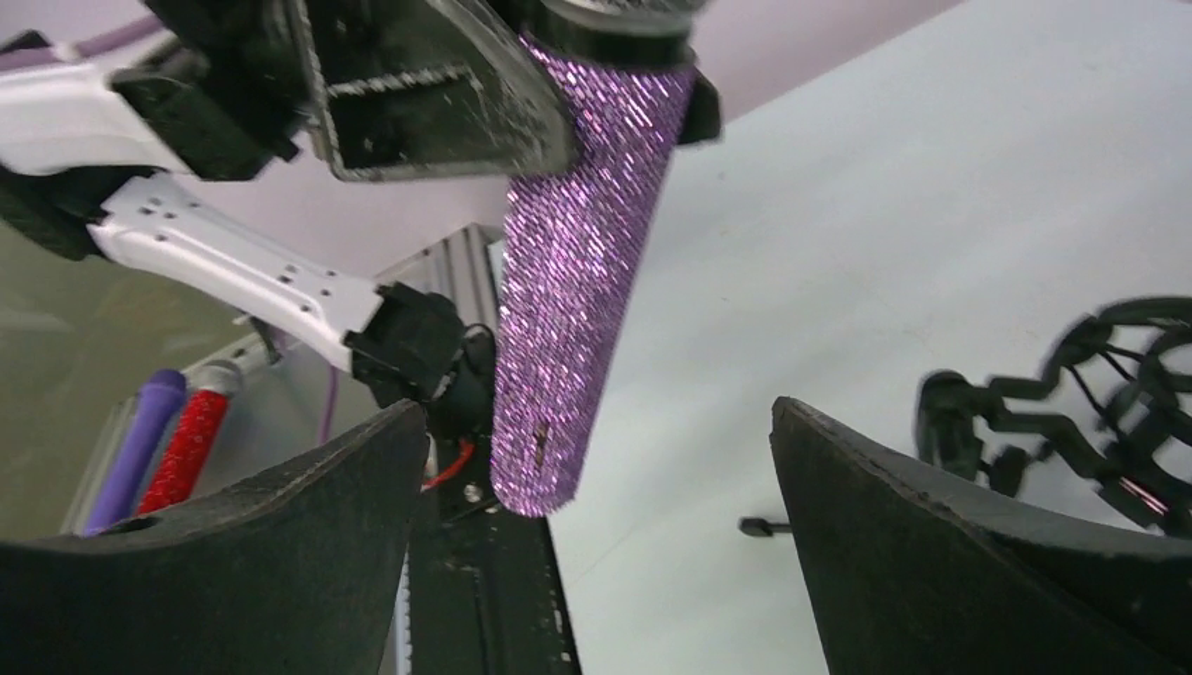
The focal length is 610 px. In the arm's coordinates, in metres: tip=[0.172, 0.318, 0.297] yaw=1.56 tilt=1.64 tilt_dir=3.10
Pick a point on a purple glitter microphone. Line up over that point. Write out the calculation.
Purple glitter microphone: pixel (610, 48)
Spot straight below the gripper: below the picture
Offset right in the picture ~ 0.029 m
Offset up in the picture ~ 0.037 m
Picture right, in the arm's axes = (cos(yaw), sin(yaw)) = (cos(1.56), sin(1.56)) = (0.011, 1.000)
Picture up, in the arm's axes = (-sin(yaw), cos(yaw)) = (-1.000, 0.011)
Move = offset right * picture right + offset up * picture up = 0.029 * (0.011, 1.000) + 0.037 * (-1.000, 0.011) = (-0.037, 0.029) m
Goal = tip + move = (0.172, 0.318) + (-0.037, 0.029) = (0.135, 0.347) m
Distance to move = sqrt((-0.037)**2 + 0.029**2) = 0.047 m
Already lined up (within 0.02 m)? 0.047 >= 0.02, so no
